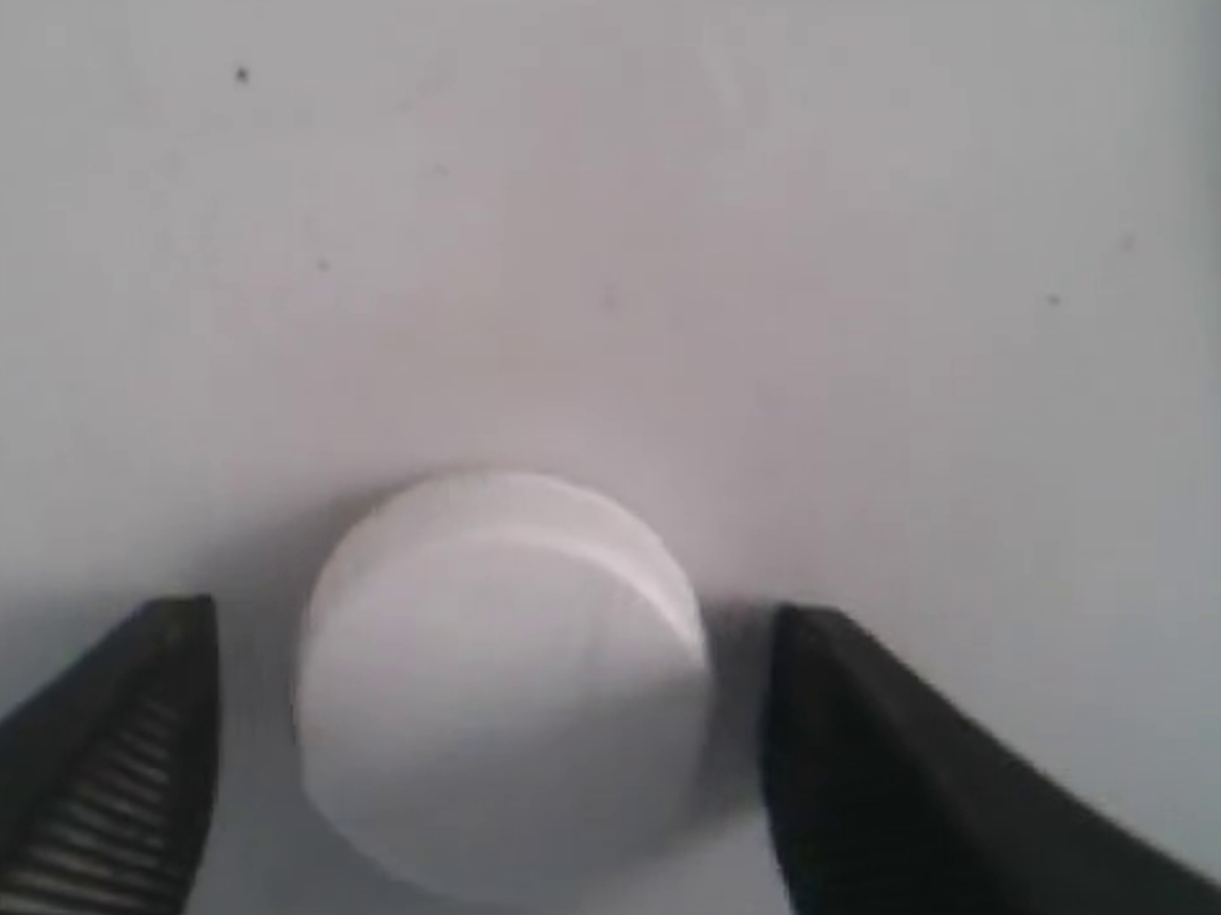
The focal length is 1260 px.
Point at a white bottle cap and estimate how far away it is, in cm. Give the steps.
Position in the image: (499, 687)
Edges: (508, 906), (549, 476)
Size in pixels = √((549 − 508)² + (906 − 476)²) = 432 px
Physical size ≈ 3.8 cm
Depth = focal length × physical size / size in pixels = 1260 × 3.8 / 432 = 11.1 cm
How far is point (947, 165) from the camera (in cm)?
11.4
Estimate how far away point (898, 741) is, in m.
0.091
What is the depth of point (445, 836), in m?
0.111
